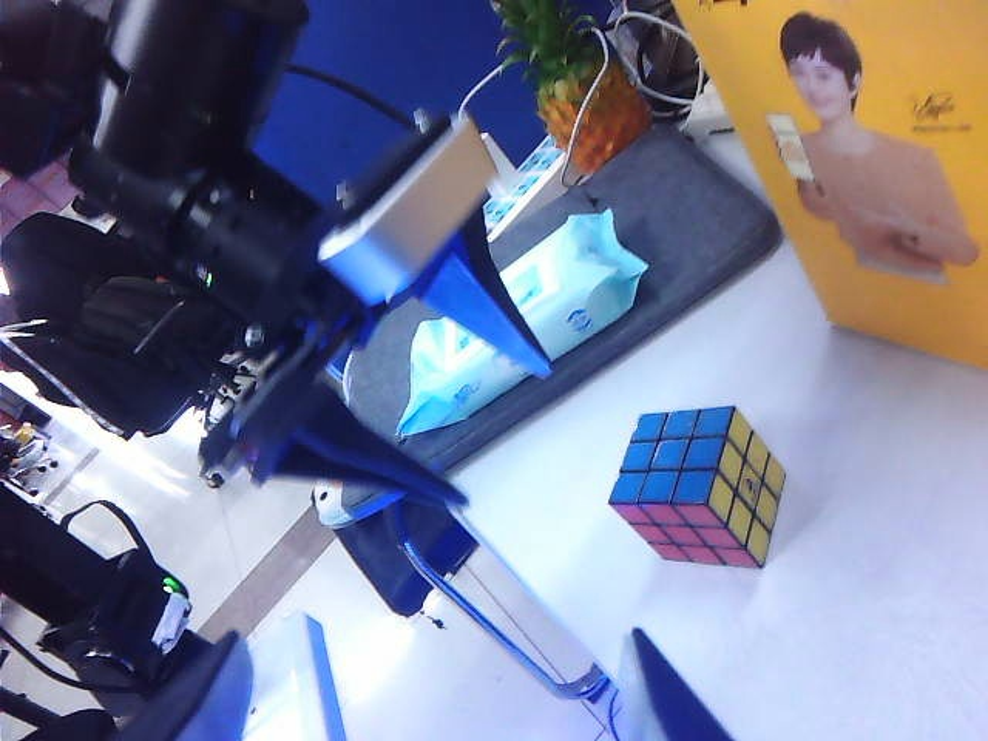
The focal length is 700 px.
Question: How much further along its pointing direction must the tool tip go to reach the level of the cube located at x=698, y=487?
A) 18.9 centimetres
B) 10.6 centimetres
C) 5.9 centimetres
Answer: A)

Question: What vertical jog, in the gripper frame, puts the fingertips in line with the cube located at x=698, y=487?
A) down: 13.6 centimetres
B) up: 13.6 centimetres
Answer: A)

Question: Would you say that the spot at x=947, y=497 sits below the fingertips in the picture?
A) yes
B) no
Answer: B)

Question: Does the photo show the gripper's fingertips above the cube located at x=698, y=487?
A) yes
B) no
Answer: B)

